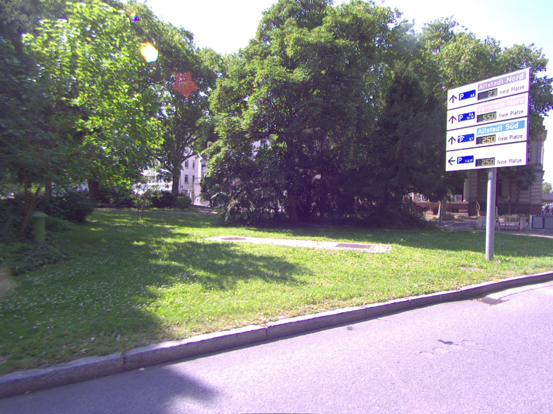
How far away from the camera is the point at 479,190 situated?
46.4 m

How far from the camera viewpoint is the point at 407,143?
1558 cm

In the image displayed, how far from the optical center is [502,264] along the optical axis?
27.2 feet

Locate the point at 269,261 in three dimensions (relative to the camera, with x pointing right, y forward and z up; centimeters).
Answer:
(-15, 715, -110)

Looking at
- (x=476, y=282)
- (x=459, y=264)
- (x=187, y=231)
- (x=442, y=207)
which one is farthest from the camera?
(x=442, y=207)

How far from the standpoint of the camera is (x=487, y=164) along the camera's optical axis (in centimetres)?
925

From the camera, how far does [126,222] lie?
15.7 meters

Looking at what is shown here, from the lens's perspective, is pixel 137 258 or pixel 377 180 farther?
pixel 377 180

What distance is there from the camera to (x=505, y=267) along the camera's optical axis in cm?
809

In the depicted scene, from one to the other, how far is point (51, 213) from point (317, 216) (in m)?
15.5

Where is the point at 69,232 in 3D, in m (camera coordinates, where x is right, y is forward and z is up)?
(-6.74, 11.18, -0.81)

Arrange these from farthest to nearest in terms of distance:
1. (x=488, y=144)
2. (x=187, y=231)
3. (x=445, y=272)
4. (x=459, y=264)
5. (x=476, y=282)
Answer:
1. (x=187, y=231)
2. (x=488, y=144)
3. (x=459, y=264)
4. (x=445, y=272)
5. (x=476, y=282)

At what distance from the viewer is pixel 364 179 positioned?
17.2 meters

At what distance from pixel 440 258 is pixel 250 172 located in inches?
503

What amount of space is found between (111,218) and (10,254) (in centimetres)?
1240

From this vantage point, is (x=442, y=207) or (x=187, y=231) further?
(x=442, y=207)

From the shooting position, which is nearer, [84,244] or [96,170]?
[84,244]

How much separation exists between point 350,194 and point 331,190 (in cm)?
120

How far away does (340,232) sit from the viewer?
1428 centimetres

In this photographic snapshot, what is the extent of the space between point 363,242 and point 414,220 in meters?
10.8

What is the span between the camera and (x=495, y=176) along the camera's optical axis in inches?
1711

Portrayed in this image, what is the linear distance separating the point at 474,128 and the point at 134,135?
9661 mm

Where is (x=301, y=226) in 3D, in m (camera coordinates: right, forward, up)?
(1.22, 16.33, -0.92)
